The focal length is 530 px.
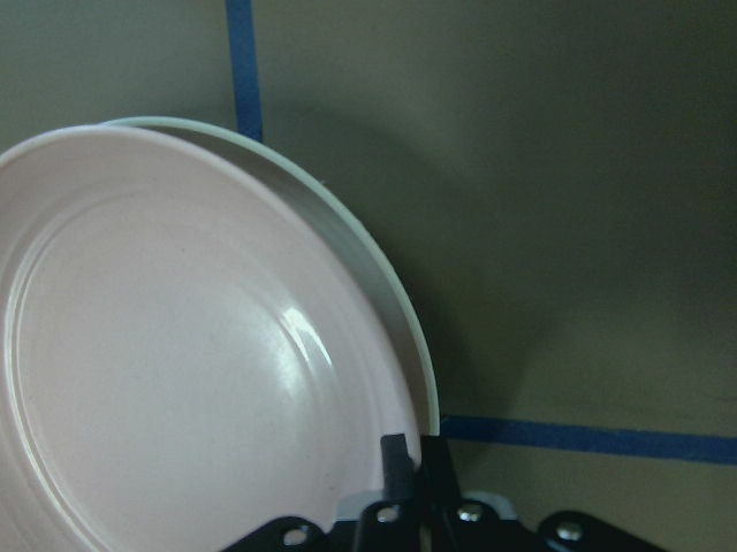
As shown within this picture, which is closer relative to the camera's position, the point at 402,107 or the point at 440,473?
the point at 440,473

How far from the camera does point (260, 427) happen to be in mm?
188

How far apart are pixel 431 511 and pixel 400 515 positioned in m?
0.014

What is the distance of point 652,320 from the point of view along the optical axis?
17.2 centimetres

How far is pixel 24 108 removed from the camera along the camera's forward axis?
0.225 m

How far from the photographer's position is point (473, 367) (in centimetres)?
19.2

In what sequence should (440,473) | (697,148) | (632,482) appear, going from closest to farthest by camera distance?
1. (440,473)
2. (697,148)
3. (632,482)

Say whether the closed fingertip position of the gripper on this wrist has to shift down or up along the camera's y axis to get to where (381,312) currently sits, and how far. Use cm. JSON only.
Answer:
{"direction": "up", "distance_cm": 4.6}

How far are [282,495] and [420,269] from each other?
9.3 cm

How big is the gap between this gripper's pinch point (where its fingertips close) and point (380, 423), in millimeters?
19

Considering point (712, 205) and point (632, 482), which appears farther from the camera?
point (632, 482)

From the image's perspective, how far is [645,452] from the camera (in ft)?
0.595

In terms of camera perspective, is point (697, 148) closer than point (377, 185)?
Yes

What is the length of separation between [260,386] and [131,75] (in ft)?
0.428

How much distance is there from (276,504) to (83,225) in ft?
0.401

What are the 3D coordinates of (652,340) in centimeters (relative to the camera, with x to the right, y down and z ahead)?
(9.1, 2.0, 17.3)

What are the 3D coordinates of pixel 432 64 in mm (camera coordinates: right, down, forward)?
(20, -70, 174)

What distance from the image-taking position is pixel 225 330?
188 millimetres

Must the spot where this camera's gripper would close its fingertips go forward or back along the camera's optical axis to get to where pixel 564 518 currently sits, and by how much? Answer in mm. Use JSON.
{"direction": "back", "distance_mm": 53}

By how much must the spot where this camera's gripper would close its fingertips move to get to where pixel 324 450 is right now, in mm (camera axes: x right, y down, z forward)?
(-28, 1, 20)

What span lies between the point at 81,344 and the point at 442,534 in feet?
0.530

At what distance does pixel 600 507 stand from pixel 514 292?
0.277 ft

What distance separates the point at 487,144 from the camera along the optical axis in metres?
0.175

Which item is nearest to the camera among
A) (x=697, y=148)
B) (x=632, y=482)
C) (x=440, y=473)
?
(x=440, y=473)

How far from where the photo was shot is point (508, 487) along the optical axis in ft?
0.652

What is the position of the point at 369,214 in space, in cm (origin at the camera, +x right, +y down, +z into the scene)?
(-0.1, -2.3, 19.1)

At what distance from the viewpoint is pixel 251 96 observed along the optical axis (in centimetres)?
19.5
